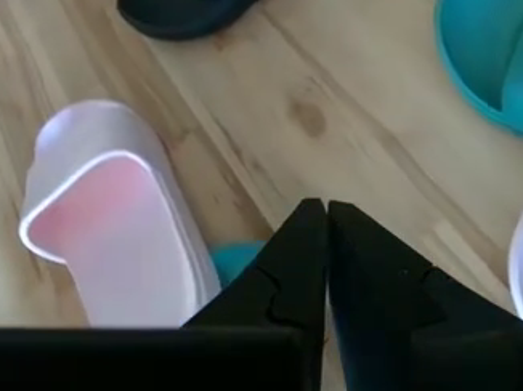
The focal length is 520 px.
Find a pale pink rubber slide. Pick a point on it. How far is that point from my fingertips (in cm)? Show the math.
Where the fingertips would meet: at (333, 226), depth ≈ 11.0 cm
Pale pink rubber slide: at (109, 225), depth ≈ 34.6 cm
Ahead = object depth - fingertip depth = 34.6 - 11.0 = 23.6 cm
Right of the fingertips ≈ -12.7 cm
Down from the fingertips ≈ 4.0 cm
Straight-line distance = √(ahead² + right² + down²) = √(23.6² + (-12.7)² + 4.0²) = 27.1 cm
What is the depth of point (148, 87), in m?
0.419
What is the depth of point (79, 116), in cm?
39.1
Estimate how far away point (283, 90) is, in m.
0.367
